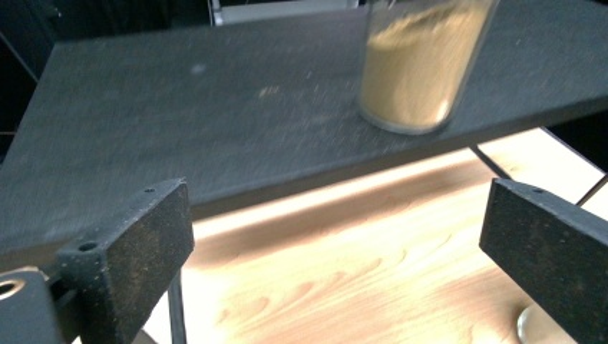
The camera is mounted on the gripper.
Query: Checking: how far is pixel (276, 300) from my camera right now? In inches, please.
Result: I'd say 11.7 inches.
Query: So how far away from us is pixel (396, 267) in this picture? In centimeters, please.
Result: The camera is 31.9 centimeters from pixel (396, 267).
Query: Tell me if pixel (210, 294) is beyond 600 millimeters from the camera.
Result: no
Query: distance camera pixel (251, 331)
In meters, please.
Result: Estimated at 0.274 meters.
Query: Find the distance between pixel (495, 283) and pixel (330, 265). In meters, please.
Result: Best guess: 0.163 meters.
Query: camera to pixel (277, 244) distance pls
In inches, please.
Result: It's 13.1 inches away.
